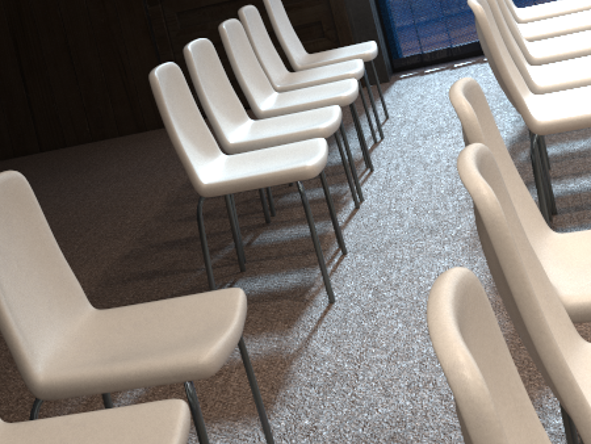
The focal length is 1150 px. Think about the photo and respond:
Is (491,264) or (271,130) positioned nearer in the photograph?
(491,264)

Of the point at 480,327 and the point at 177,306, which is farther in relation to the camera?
the point at 177,306

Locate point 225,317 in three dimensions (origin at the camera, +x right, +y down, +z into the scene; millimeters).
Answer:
(-170, 219, 2860)

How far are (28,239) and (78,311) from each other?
0.23m

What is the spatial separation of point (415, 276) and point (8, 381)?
1465 mm

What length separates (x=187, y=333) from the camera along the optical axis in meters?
2.84

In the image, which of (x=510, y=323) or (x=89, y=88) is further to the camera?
(x=89, y=88)

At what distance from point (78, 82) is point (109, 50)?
0.36 metres

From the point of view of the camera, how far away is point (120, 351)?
9.26ft

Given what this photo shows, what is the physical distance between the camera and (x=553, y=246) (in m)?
2.78

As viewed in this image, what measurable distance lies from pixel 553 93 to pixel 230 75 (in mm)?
4244

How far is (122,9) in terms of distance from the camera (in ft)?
26.9

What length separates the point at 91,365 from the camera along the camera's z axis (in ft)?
8.93

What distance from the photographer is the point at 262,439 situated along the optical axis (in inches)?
131

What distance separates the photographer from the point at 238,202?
5824 mm

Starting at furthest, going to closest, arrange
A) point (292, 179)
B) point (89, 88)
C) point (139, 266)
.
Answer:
point (89, 88) > point (139, 266) > point (292, 179)

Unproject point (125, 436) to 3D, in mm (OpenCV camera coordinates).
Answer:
(-330, 402, 2347)

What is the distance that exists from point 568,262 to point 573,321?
27 centimetres

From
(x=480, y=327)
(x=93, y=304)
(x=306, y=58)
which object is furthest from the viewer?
(x=306, y=58)

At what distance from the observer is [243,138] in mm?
4921

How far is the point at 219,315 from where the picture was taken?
288 cm

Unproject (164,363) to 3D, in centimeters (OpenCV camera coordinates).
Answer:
(-29, 30, 264)

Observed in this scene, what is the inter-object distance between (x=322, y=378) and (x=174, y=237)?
2019 mm
